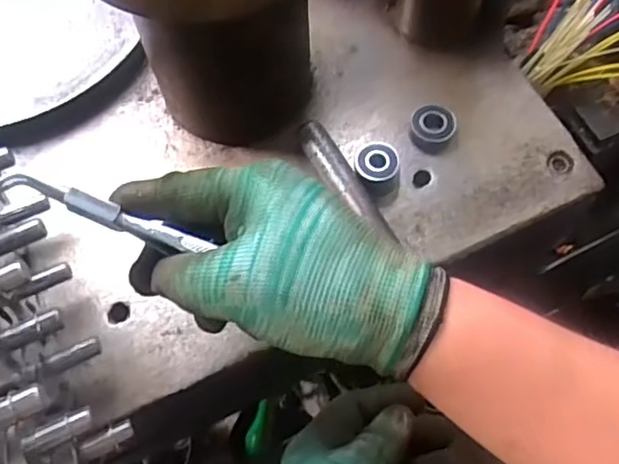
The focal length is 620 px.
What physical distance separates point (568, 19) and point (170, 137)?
36.6cm

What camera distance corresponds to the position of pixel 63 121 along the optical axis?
0.471 meters

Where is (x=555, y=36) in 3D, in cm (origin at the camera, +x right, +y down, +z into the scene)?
(22.3, -17.7, 55.4)

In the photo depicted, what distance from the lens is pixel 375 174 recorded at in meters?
0.427

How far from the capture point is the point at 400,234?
429 mm

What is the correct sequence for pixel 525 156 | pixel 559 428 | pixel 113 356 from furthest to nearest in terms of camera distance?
pixel 525 156, pixel 113 356, pixel 559 428

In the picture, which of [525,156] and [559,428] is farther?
[525,156]

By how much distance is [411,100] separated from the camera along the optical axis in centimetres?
47.3

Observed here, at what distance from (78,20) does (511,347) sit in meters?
0.408

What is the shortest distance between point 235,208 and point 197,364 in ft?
0.486

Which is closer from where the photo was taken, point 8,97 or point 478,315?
point 478,315

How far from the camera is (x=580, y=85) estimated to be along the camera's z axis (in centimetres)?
57.7

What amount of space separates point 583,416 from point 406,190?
0.214m

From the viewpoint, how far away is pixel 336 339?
26.8cm

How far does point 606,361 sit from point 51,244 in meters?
0.349

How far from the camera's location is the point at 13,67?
468mm

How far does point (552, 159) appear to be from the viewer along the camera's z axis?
457 millimetres

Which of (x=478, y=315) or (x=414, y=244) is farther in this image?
(x=414, y=244)

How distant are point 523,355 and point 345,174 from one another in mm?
199

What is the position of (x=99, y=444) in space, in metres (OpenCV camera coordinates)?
(-0.115, 0.116, 0.349)

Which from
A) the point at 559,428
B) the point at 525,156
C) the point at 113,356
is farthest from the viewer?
the point at 525,156

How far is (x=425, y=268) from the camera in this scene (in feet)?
0.911

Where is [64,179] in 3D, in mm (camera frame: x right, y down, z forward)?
(-174, -37, 451)
